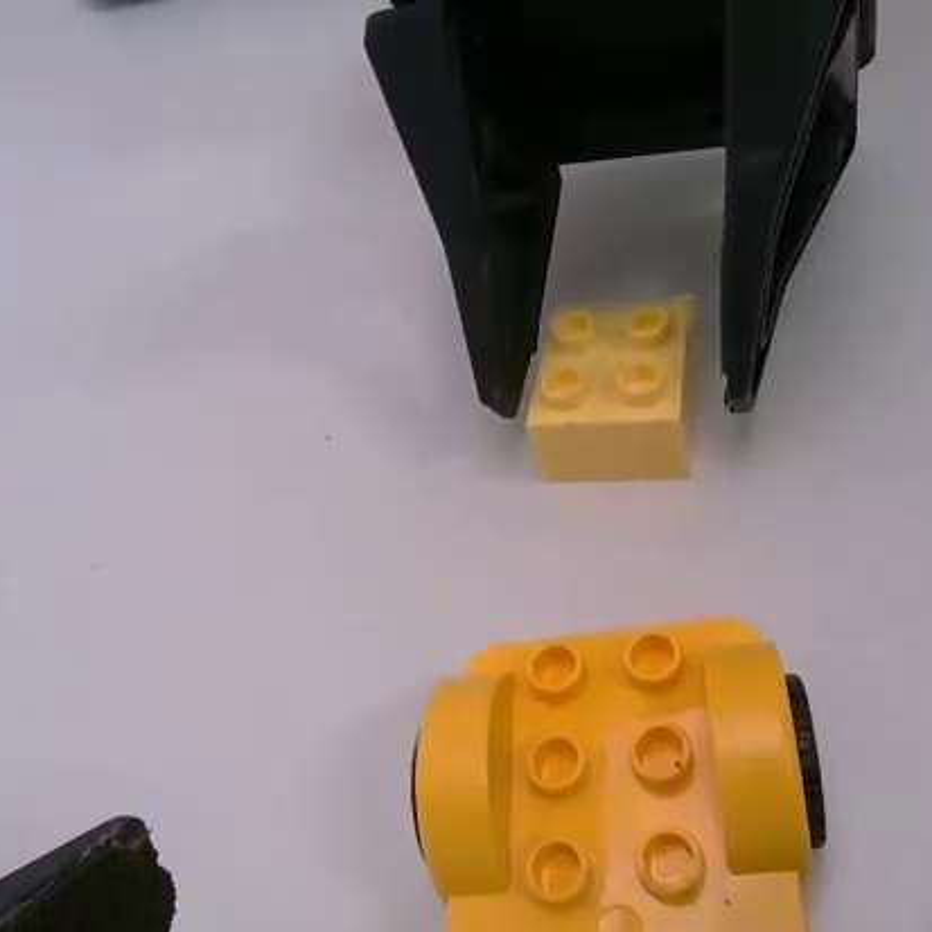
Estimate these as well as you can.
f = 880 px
The yellow block near (608,405), left or right of the fingertips, and how much? Right: 5 mm.
What is the depth gap between the gripper fingertips and the yellow block near (608,405), along the approach direction only? Approximately 106 mm.
